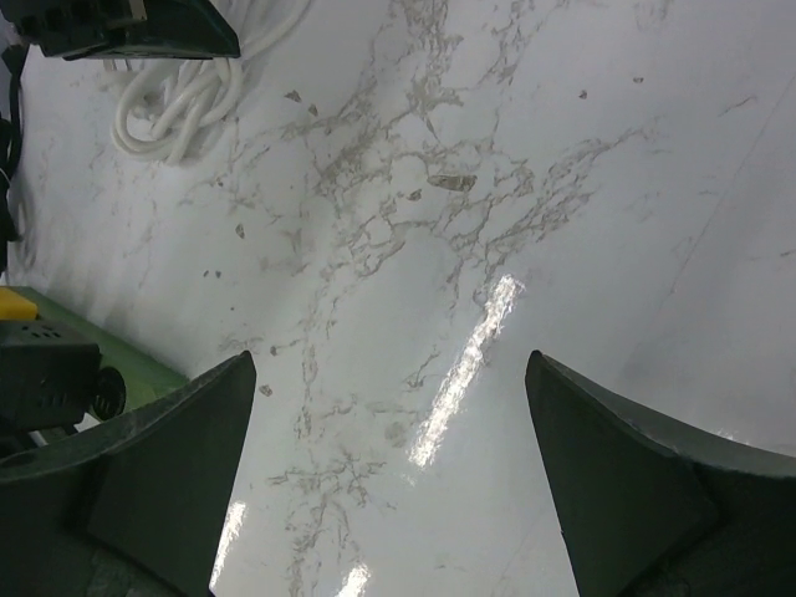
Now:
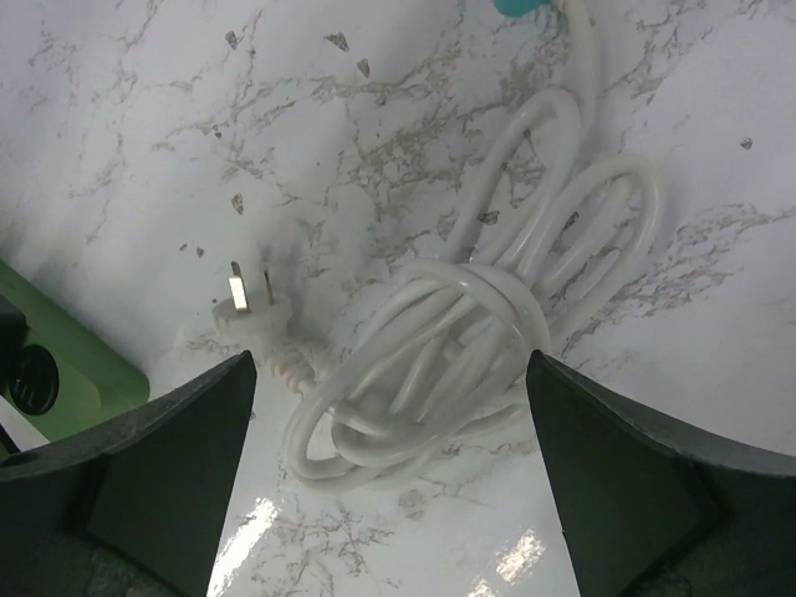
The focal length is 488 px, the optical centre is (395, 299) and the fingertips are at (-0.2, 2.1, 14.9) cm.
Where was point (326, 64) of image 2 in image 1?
[287, 114]
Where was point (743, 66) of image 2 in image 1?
[568, 42]
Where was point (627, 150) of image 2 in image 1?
[502, 120]
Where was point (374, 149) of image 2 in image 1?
[328, 166]
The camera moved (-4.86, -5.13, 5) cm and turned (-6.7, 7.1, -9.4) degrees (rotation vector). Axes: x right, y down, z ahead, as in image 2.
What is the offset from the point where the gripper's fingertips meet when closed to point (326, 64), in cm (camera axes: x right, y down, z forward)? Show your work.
In image 1: (287, 114)
Lens distortion: small
With the camera's turn undone = (287, 114) rotated by (6.7, -7.1, 9.4) degrees = (254, 16)
Disparity in x = 254 - 326 = -72 px
Pixels from centre = 254 - 395 = -141 px
Depth = (focal length * move right - pixels from centre * move ahead) / disparity = (488 * (-4.86) - (-141) * 5) / (-72) = (-2371.68 - (-705)) / (-72) = -1666.68 / (-72) = 23.1 cm
Right of the camera ~ -3.3 cm
Down from the camera ~ -11.3 cm
From the fingertips = (right, down, depth) - fingertips = (-3.3, -11.3, 23.1) - (-0.2, 2.1, 14.9) = (-3.1, -13.4, 8.2) cm
If I closed now, would that point be between the fingertips? no
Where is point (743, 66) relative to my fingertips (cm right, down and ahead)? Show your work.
In image 1: (568, 42)
Lens distortion: small
With the camera's turn undone = (568, 42) rotated by (6.7, -7.1, 9.4) degrees = (556, 6)
Disparity in x = 556 - 743 = -187 px
Pixels from centre = 556 - 395 = 161 px
Depth = (focal length * move right - pixels from centre * move ahead) / disparity = (488 * (-4.86) - 161 * 5) / (-187) = (-2371.68 - 805) / (-187) = -3176.68 / (-187) = 17.0 cm
Right of the camera ~ 12.3 cm
Down from the camera ~ -8.2 cm
From the fingertips = (right, down, depth) - fingertips = (12.3, -8.2, 17.0) - (-0.2, 2.1, 14.9) = (12.5, -10.3, 2.1) cm
If I closed now, would that point be between the fingertips? no
